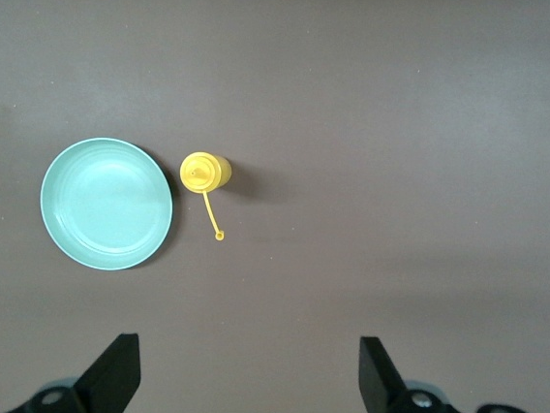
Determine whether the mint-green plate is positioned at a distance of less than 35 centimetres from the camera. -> no
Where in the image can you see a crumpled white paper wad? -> There isn't a crumpled white paper wad in this view.
